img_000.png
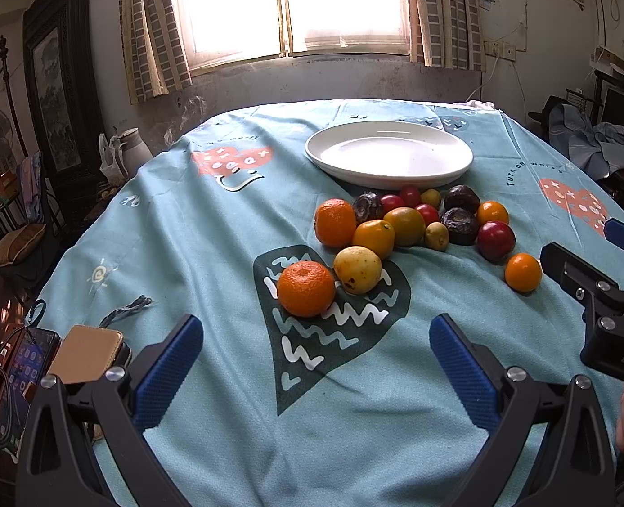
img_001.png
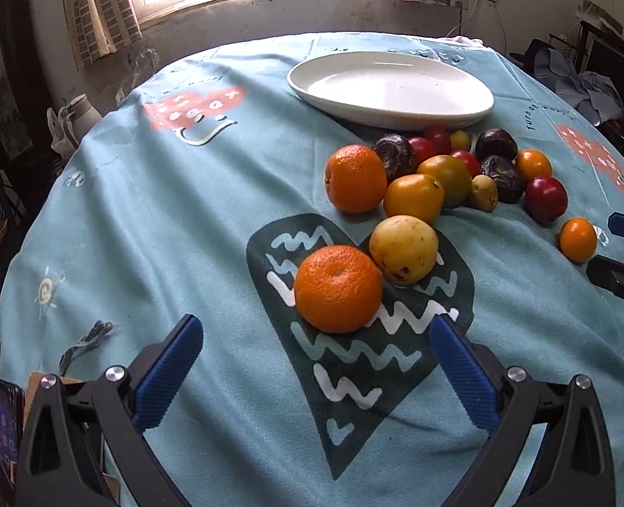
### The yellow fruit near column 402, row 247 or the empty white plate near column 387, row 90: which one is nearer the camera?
The yellow fruit

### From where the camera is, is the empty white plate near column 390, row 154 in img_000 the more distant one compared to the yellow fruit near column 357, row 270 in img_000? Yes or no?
Yes

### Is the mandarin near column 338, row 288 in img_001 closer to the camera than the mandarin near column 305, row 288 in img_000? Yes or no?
Yes

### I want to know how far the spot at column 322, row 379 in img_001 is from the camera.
Approx. 130mm

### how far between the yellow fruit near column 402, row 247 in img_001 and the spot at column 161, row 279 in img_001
Approx. 147mm

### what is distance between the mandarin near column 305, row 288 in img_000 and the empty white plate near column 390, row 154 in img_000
Approx. 312mm

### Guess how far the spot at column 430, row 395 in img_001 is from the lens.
Approx. 117mm

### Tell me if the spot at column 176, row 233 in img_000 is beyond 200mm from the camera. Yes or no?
Yes

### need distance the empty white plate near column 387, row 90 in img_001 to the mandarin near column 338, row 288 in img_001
Approx. 299mm

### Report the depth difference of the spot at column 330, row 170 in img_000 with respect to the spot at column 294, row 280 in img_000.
Approx. 134mm

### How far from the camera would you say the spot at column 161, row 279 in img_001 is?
Approx. 159mm

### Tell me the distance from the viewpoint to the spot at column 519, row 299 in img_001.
Approx. 135mm

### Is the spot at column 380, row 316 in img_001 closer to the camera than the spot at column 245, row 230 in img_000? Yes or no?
Yes

